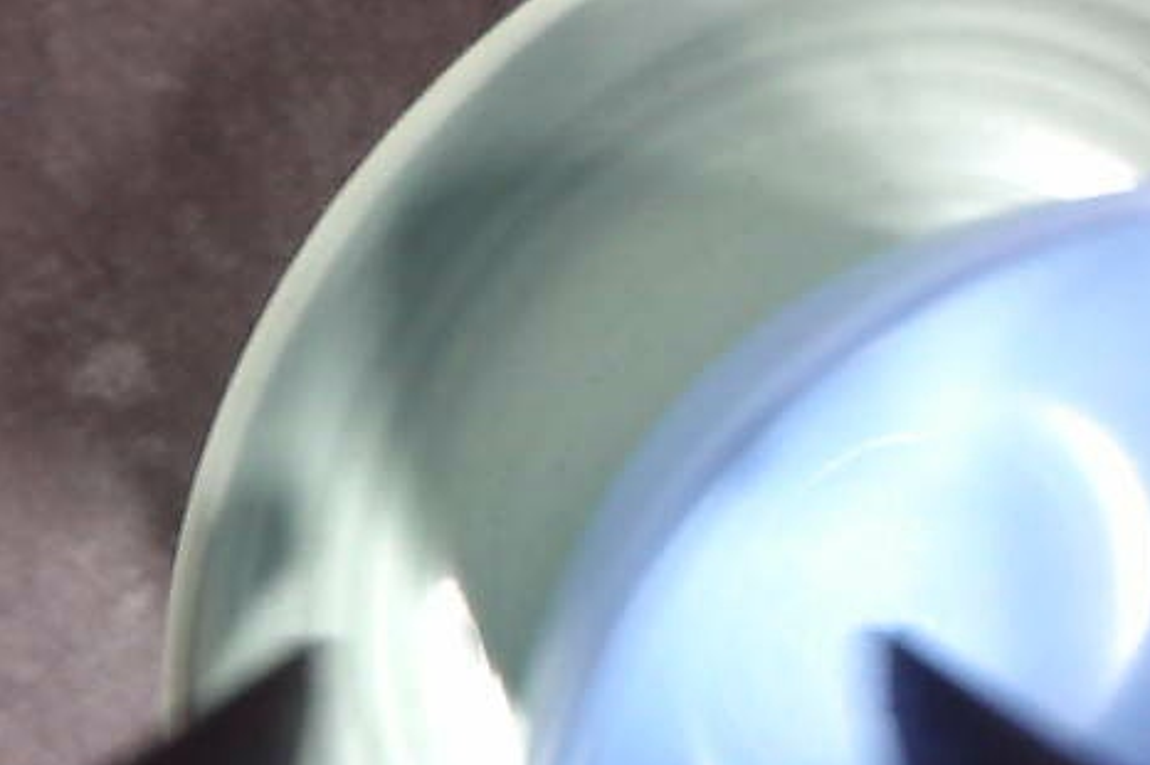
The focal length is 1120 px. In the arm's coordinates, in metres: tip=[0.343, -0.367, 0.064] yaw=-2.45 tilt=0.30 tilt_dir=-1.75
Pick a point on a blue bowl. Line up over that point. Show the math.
Blue bowl: at (1064, 442)
Spot straight below the gripper: (559, 575)
Offset right in the image: about 0.074 m
Offset up in the image: about 0.014 m
Image right, in the arm's axes = (cos(yaw), sin(yaw)) = (cos(-2.45), sin(-2.45)) = (-0.770, -0.638)
Image up, in the arm's axes = (-sin(yaw), cos(yaw)) = (0.638, -0.770)
Move = offset right * image right + offset up * image up = 0.074 * (-0.770, -0.638) + 0.014 * (0.638, -0.770) = (-0.048, -0.058) m
Target = tip + move = (0.343, -0.367) + (-0.048, -0.058) = (0.295, -0.425) m
Distance to move = sqrt((-0.048)^2 + (-0.058)^2) = 0.075 m
Already lined up (within 0.02 m)? 0.075 >= 0.02, so no
